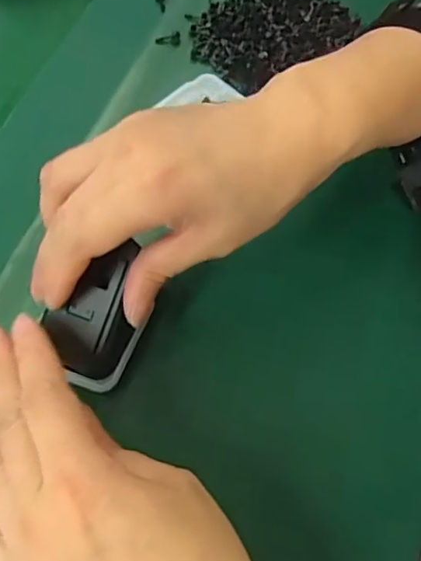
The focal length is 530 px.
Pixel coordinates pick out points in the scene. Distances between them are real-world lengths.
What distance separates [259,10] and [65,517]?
328 mm

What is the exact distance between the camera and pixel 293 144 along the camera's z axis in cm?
21.1

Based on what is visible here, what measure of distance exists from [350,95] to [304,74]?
2.3 cm

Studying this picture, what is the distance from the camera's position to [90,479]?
0.175m

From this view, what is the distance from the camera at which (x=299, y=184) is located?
221mm

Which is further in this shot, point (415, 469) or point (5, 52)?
point (5, 52)

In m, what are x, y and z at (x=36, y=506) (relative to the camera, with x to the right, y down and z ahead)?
(-0.057, 0.073, 0.181)

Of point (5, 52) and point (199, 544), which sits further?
point (5, 52)

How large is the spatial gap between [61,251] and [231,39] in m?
0.218

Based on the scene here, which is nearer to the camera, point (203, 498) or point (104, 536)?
point (104, 536)

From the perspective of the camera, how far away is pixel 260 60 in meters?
0.345

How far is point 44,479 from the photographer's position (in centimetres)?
18.1

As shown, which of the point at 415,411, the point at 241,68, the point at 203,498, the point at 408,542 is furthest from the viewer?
the point at 241,68

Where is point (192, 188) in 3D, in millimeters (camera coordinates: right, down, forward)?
(-7, -35, 203)

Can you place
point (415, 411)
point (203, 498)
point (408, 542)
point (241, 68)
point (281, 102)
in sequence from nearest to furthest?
point (203, 498), point (281, 102), point (408, 542), point (415, 411), point (241, 68)

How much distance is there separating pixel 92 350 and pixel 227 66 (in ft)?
0.694

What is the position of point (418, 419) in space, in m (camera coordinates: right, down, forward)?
(0.116, 0.077, 0.304)

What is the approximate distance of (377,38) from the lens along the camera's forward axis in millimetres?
246

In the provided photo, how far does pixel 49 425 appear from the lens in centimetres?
18.7

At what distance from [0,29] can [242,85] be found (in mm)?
175

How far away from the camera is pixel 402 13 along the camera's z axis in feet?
0.820

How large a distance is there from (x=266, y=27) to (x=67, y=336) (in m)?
0.246

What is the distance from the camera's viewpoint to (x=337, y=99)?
221mm
